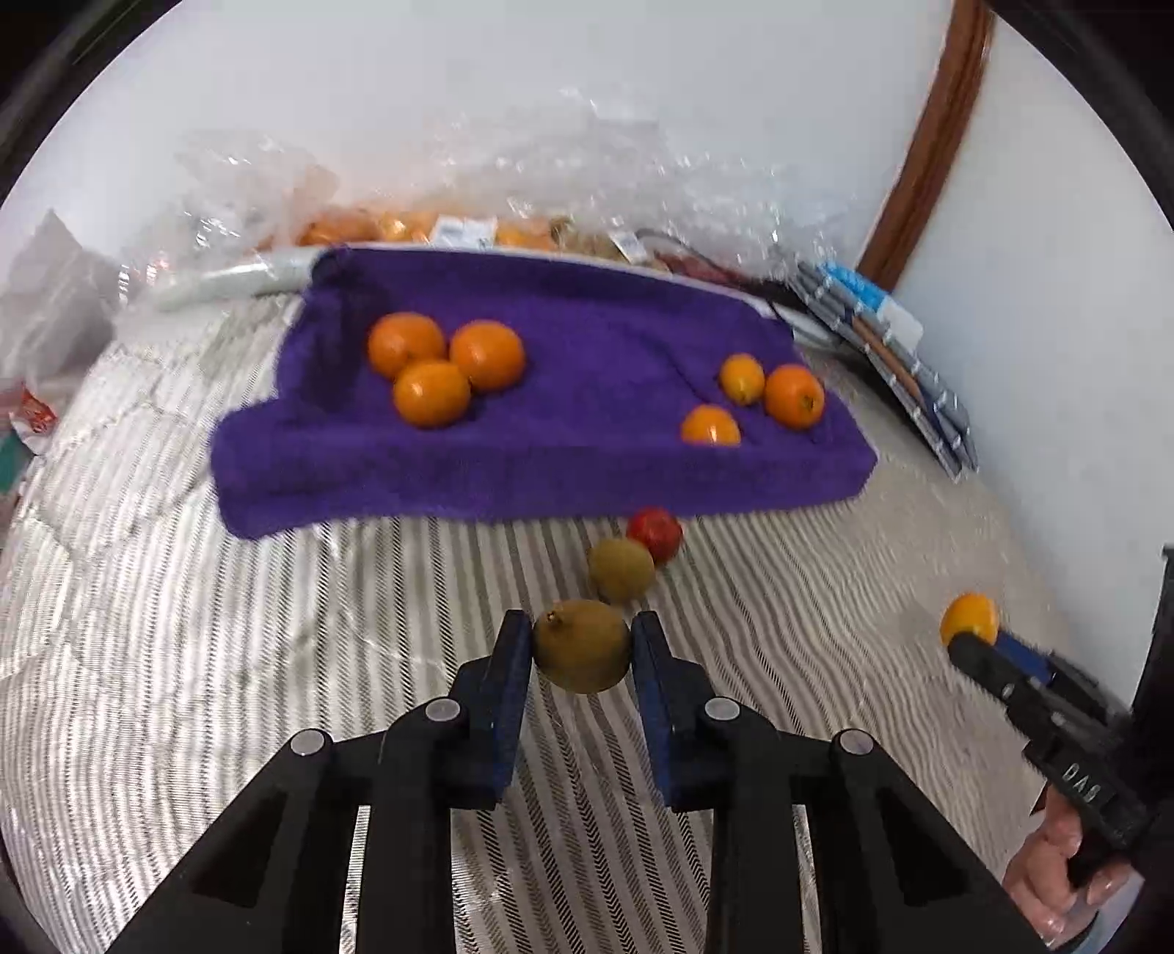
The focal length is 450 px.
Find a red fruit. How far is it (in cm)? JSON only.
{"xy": [656, 533], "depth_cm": 18.5}
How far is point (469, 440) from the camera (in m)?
0.17
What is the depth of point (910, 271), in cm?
51.6
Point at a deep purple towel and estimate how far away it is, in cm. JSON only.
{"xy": [558, 456], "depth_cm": 17.6}
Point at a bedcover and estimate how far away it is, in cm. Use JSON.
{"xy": [220, 698], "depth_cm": 11.0}
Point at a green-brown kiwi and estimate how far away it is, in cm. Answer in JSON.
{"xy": [621, 568], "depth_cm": 16.9}
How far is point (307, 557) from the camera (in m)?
0.16
